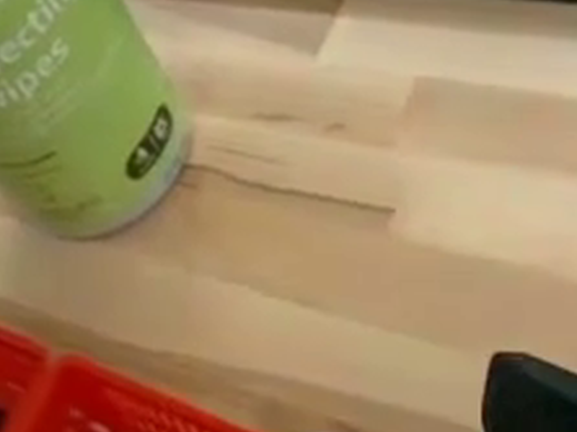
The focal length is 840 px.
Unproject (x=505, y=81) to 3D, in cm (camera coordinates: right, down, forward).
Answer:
(9.9, -6.2, 42.2)

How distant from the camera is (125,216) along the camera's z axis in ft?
1.38

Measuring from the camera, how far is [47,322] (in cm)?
41.8

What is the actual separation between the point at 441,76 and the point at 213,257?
14.1 cm

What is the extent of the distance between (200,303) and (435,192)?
0.12m

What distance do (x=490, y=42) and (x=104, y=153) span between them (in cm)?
19.5

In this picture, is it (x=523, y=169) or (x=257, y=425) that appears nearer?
(x=257, y=425)

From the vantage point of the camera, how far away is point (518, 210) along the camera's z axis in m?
0.39

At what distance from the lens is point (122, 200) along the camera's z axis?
41.3 centimetres

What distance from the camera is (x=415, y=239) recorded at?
15.46 inches

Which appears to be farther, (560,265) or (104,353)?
(104,353)

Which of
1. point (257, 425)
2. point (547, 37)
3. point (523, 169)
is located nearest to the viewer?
point (257, 425)

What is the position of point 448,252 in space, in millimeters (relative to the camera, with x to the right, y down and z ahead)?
(68, 16, 386)

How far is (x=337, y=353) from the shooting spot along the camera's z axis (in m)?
0.37

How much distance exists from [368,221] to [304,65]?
0.338 feet

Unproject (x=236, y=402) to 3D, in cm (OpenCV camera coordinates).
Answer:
(-2.4, 8.3, 37.3)

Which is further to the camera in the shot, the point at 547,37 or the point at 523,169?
the point at 547,37

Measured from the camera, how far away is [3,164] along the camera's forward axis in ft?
1.21

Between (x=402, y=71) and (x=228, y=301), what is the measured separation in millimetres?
145

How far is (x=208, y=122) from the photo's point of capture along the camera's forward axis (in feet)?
1.50

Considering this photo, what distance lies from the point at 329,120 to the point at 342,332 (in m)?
0.11

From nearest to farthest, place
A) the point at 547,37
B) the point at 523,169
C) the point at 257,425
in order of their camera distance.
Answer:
the point at 257,425
the point at 523,169
the point at 547,37

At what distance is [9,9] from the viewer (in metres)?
0.31
